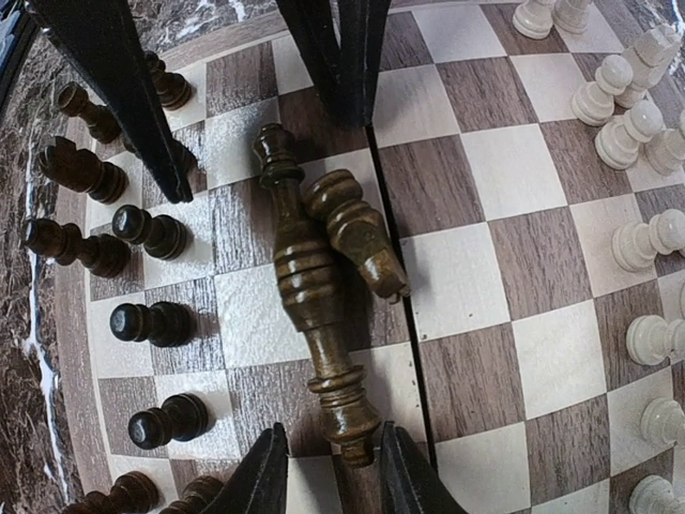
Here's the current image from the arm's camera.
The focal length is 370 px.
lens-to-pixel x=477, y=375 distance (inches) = 3.8
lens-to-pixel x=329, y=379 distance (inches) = 3.5
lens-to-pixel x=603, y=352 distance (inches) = 3.6
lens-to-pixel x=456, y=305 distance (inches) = 4.0
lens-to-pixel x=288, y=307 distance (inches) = 3.7
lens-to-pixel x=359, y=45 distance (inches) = 3.4
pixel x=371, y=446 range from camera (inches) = 3.5
